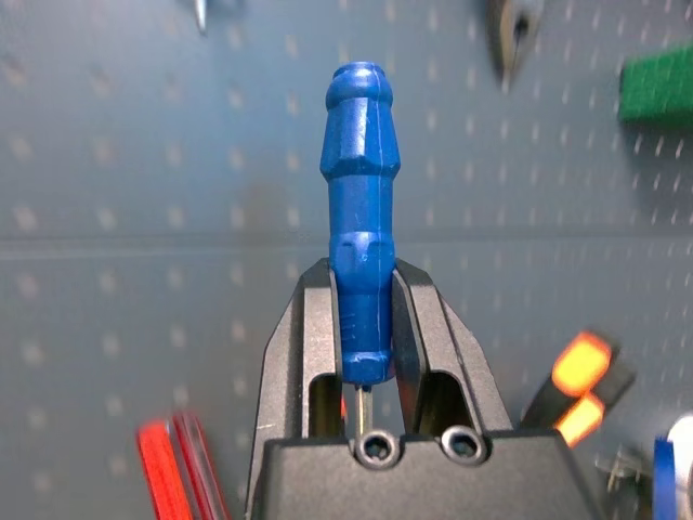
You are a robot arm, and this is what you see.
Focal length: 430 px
viewer distance to the point at (284,482) = 8.0 cm
depth gap the point at (282,296) vs the point at (274,355) = 7.5 cm
est. distance the point at (428,484) to the point at (274,355) = 5.9 cm
